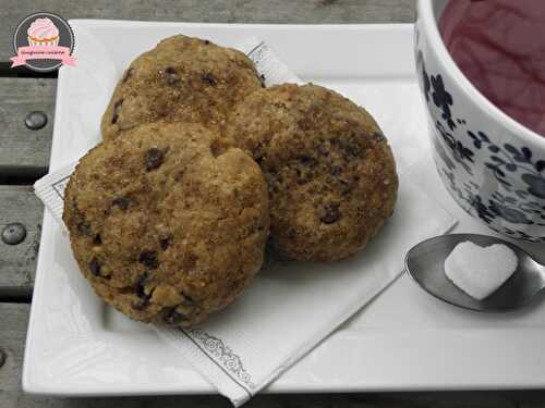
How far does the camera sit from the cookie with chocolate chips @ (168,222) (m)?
0.340 m
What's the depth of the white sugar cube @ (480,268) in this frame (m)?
0.359 m
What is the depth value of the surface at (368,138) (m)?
0.358 m
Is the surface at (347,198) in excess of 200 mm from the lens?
yep
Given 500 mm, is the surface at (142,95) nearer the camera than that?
yep
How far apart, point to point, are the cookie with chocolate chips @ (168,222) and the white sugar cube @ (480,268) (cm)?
10.3 cm
